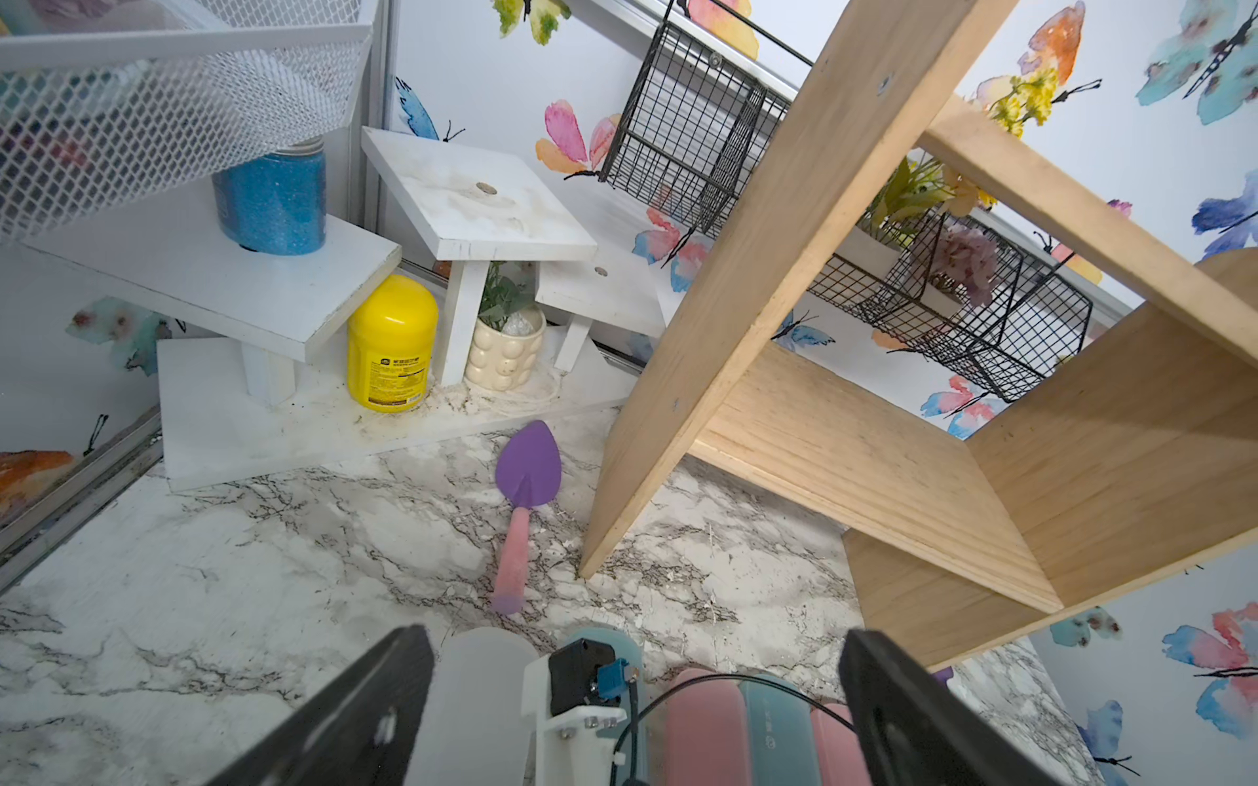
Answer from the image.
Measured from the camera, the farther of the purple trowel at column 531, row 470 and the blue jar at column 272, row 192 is the purple trowel.
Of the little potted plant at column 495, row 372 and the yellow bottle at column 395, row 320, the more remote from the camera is the little potted plant.
